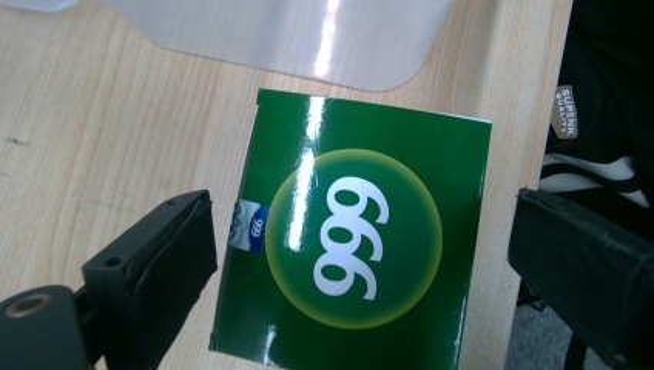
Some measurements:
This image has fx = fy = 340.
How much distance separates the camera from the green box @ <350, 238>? 10.3 cm.
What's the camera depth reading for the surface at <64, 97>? 20.4 cm.
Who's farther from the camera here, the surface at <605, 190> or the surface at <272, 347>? The surface at <605, 190>.
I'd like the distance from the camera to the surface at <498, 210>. 17.8 cm.
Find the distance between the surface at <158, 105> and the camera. 19.8 cm.
